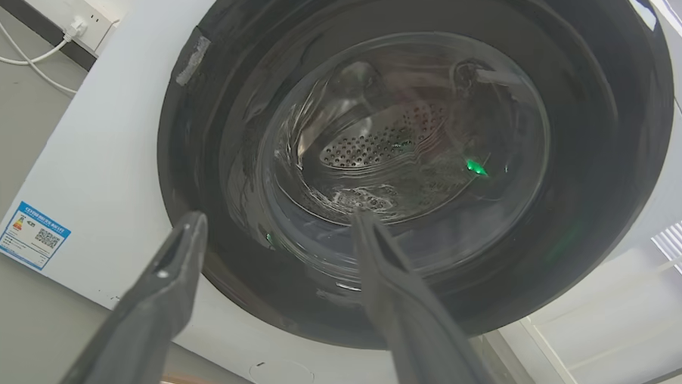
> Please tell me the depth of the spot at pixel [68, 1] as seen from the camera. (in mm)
About 809 millimetres from the camera.
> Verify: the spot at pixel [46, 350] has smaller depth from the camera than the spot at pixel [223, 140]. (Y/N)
N.
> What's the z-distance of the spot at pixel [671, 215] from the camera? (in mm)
Somewhere near 531 millimetres.
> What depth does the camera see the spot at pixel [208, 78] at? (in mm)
About 315 millimetres from the camera.
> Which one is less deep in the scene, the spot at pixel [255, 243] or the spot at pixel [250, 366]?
the spot at pixel [255, 243]
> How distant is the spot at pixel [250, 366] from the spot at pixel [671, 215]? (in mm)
I get 656 millimetres.
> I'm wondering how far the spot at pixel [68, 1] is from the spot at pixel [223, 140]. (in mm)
My estimate is 821 millimetres.
